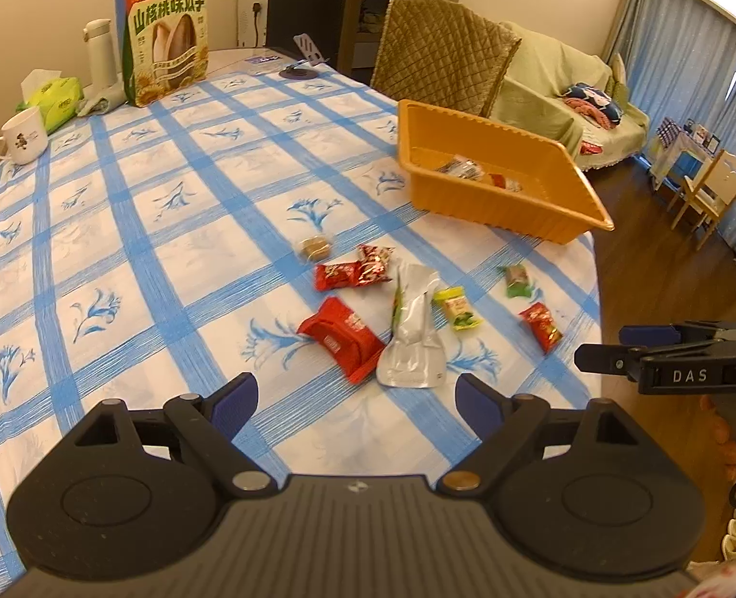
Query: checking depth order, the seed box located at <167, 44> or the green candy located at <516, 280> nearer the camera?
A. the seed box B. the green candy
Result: B.
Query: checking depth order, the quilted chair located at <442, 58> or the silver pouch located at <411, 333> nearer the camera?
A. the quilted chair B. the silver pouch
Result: B.
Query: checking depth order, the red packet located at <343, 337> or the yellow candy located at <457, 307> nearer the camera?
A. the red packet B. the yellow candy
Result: A.
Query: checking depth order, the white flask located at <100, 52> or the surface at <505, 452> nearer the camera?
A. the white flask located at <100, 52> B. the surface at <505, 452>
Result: B.
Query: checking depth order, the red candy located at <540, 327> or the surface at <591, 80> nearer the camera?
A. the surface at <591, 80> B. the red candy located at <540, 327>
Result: B.
